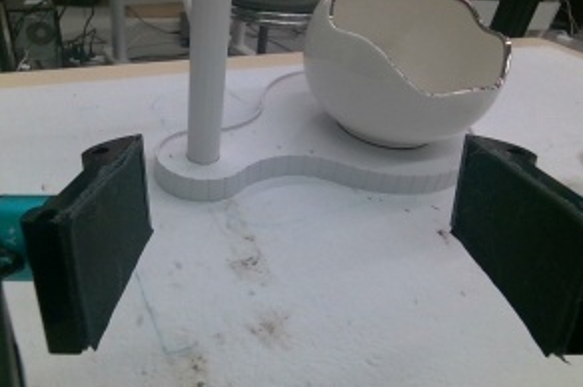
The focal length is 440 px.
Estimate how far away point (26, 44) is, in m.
1.469
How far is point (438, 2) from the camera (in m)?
0.324
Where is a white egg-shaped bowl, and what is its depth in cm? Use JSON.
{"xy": [382, 92], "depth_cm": 25.8}
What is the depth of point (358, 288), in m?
0.214
